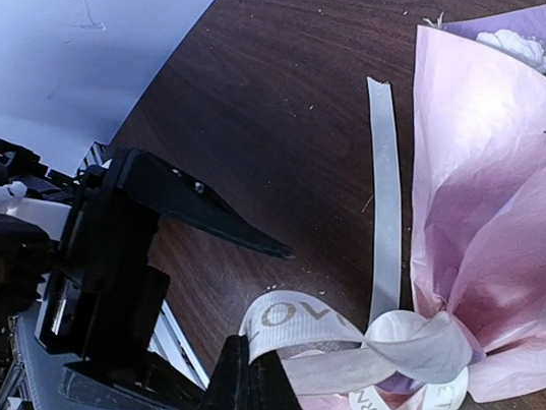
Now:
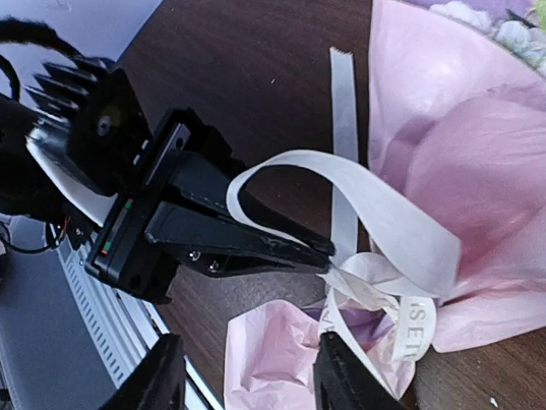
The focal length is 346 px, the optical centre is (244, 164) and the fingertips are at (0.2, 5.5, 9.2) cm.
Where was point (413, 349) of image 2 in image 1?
[443, 406]
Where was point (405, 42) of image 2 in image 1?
[454, 77]
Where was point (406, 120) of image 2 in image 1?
[456, 165]
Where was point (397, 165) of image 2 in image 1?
[444, 212]
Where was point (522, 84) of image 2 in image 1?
out of view
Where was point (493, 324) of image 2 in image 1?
[535, 375]
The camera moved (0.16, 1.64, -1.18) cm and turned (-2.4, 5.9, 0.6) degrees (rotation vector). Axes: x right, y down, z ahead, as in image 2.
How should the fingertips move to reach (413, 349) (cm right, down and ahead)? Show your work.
Match in image 1: (443, 406)
Lens distortion: too large to triangulate
Depth by eye ≈ 16.3 cm
Right of the camera ≈ 9.8 cm
Down from the camera ≈ 10.6 cm
Offset = (right, down, depth) - fingertips = (9.8, 10.6, 16.3) - (0.2, 5.5, 9.2) = (9.6, 5.1, 7.1) cm
Would closing now pinch that exact spot? no
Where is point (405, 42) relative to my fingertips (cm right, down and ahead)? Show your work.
Match in image 1: (454, 77)
Lens distortion: too large to triangulate
Depth by eye ≈ 17.3 cm
Right of the camera ≈ 9.1 cm
Down from the camera ≈ -7.0 cm
Offset = (right, down, depth) - fingertips = (9.1, -7.0, 17.3) - (0.2, 5.5, 9.2) = (8.9, -12.5, 8.1) cm
Would closing now pinch that exact spot? no
